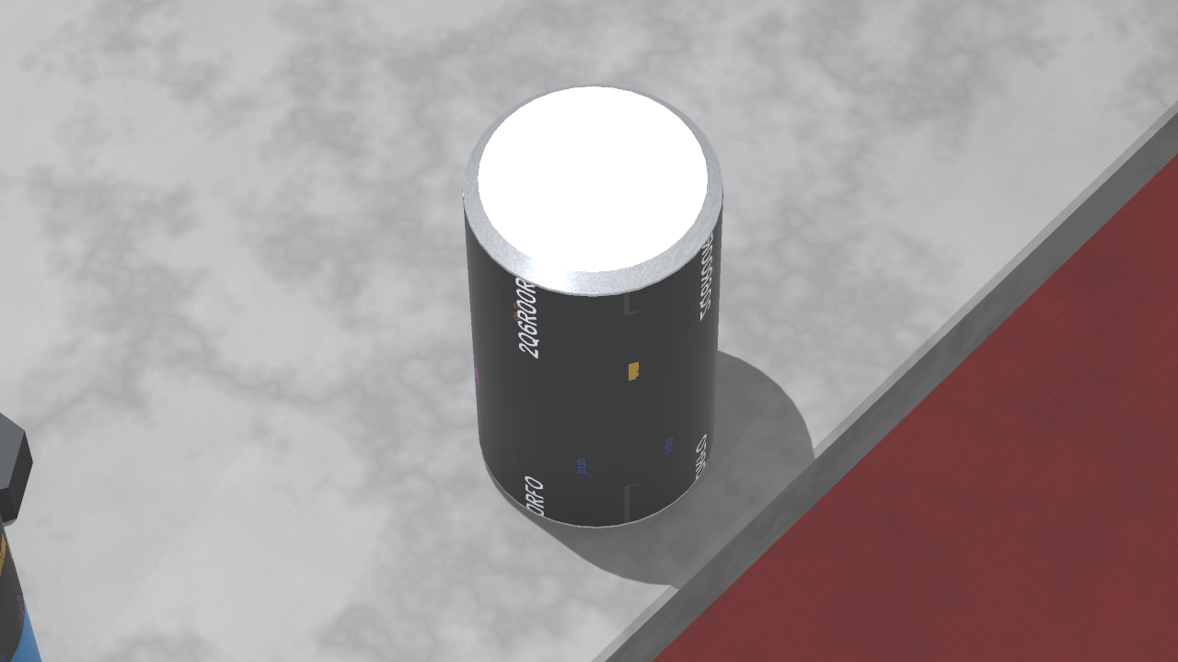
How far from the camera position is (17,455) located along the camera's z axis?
38.84 inches

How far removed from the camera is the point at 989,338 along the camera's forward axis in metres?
2.047

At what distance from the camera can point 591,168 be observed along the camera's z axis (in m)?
0.909

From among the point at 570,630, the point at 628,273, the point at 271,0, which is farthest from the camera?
the point at 271,0

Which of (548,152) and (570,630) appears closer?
(548,152)

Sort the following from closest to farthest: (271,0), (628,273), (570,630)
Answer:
(628,273) → (570,630) → (271,0)

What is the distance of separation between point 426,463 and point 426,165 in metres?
0.103

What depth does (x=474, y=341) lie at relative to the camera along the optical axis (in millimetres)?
955

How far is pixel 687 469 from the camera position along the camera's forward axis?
983 millimetres

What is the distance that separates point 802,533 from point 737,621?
6.6cm

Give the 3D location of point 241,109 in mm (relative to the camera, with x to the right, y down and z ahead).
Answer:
(-104, -66, 1074)

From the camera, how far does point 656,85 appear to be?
42.41 inches

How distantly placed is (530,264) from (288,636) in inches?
5.67

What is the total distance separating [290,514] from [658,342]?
0.135m

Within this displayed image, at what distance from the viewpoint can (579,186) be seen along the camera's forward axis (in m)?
0.906

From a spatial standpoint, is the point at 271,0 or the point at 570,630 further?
the point at 271,0

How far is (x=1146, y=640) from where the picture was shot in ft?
6.356

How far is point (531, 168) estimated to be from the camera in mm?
909

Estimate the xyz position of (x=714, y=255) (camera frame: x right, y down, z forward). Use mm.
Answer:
(32, -19, 915)

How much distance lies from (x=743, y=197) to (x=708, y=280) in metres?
0.139

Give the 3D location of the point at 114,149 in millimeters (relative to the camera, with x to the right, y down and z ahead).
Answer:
(-141, -54, 1066)

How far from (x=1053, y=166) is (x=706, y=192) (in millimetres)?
189
